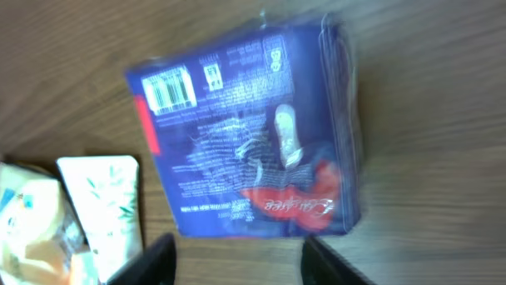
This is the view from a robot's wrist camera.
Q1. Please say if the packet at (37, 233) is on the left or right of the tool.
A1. Left.

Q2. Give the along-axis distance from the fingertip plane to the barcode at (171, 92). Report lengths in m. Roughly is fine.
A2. 0.07 m.

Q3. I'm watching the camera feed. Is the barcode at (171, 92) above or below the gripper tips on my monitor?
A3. Above.

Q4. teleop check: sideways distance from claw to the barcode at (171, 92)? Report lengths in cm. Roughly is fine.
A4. 4 cm to the left.

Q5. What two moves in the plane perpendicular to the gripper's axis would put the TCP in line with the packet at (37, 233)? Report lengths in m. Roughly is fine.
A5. 0.20 m to the left and 0.12 m down.

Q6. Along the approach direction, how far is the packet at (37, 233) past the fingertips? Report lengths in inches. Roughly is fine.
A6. 5 in.

